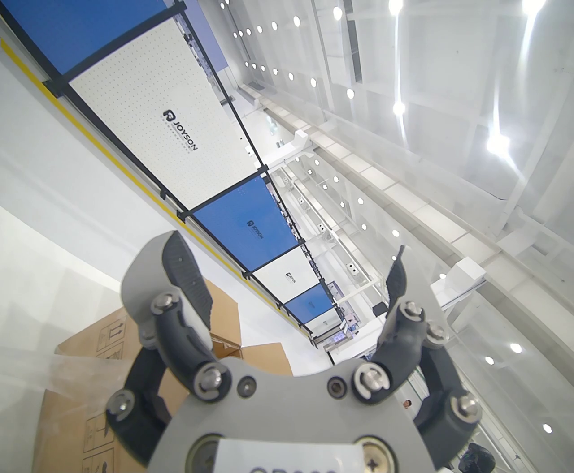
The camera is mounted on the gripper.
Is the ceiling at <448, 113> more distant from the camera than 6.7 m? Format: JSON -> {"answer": false}
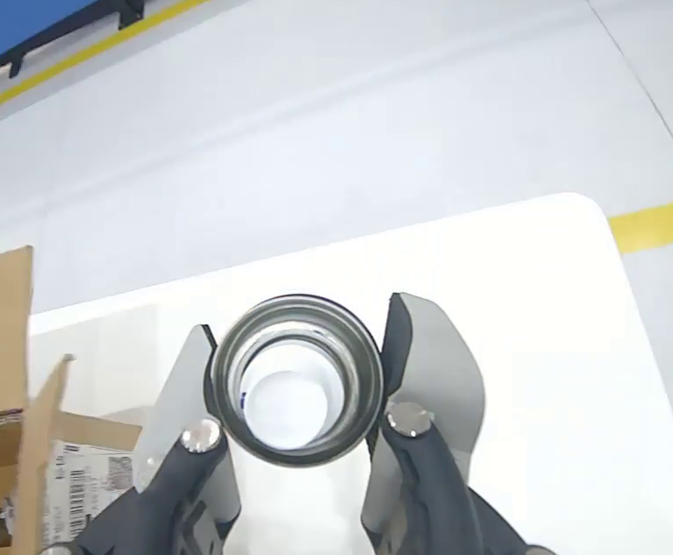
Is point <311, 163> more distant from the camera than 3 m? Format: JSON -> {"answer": false}
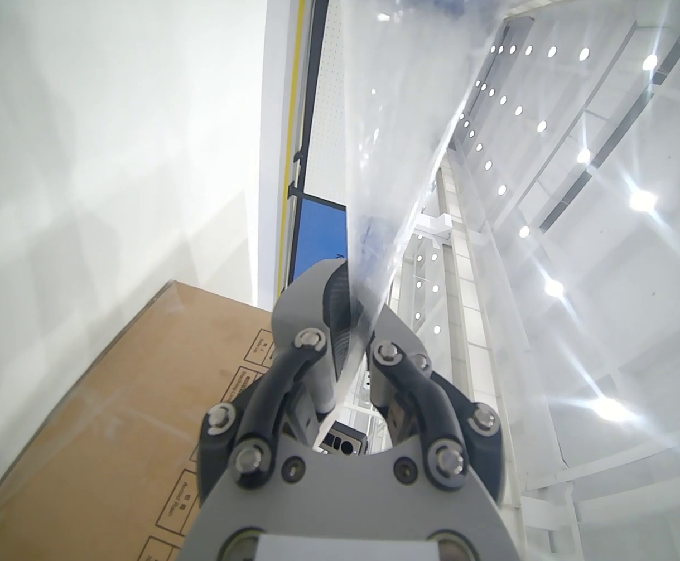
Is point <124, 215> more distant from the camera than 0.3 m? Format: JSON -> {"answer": false}
